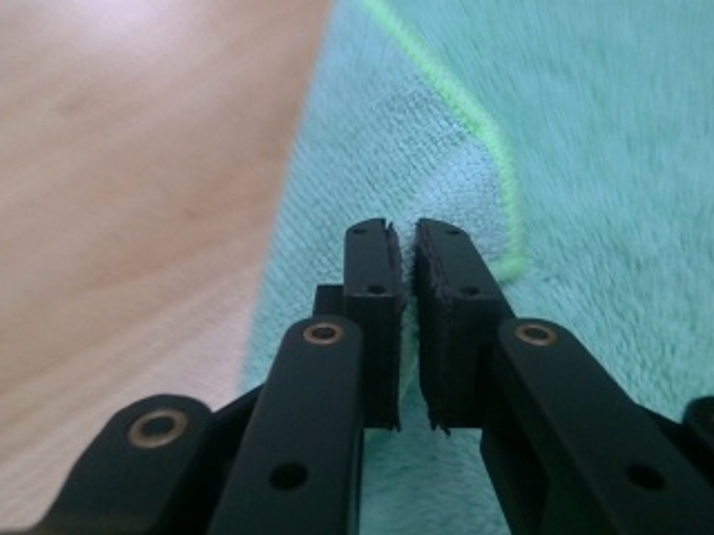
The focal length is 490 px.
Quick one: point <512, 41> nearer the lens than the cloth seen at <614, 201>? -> No.
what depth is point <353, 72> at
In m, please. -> 0.150 metres.
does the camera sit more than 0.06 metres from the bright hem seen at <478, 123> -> Yes.
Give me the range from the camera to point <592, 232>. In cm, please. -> 12.3 centimetres.
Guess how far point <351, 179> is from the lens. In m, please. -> 0.132 metres.
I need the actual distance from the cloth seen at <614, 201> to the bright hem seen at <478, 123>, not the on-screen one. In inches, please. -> 1.7 inches.
